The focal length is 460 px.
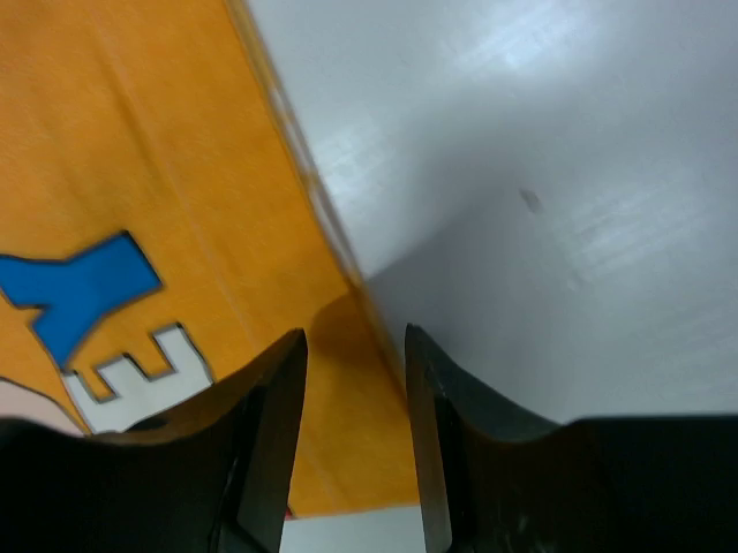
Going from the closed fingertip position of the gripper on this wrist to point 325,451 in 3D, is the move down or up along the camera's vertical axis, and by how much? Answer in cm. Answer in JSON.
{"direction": "down", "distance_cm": 4.7}

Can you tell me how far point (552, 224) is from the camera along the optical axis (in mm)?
131

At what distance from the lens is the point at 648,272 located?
129mm

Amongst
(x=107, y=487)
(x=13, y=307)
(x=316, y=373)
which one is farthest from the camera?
(x=13, y=307)

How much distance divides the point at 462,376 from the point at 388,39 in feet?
0.307

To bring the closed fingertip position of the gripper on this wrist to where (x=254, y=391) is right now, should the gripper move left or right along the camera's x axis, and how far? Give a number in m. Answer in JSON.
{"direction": "left", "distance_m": 0.019}

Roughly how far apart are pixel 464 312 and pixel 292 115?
0.081 m

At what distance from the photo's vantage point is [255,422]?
8.6 centimetres

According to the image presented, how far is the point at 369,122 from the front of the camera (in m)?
0.135

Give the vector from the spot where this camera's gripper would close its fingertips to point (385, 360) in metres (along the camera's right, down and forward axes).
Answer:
(0.010, 0.008, 0.008)

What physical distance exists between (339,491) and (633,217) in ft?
0.472

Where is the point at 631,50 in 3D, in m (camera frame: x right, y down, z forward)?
(0.066, -0.058, 0.114)

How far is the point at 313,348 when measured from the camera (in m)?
0.163

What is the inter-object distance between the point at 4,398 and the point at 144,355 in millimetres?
90

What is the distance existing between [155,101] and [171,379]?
0.343ft

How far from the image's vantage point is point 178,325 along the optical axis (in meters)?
0.173

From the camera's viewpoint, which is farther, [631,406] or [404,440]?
[404,440]

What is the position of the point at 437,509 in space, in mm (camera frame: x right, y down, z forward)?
(12, 43, 84)

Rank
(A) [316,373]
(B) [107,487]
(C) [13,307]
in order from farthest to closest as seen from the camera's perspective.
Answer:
1. (C) [13,307]
2. (A) [316,373]
3. (B) [107,487]

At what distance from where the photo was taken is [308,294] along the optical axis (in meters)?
0.156

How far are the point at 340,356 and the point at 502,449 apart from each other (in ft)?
0.392

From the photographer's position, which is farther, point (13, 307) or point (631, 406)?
point (13, 307)

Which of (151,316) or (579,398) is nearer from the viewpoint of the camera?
(579,398)

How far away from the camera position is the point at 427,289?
0.479 ft

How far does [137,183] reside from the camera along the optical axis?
0.157 metres

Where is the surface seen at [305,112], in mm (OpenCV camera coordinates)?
(-20, -51, 138)

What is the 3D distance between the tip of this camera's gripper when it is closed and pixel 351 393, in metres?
0.027
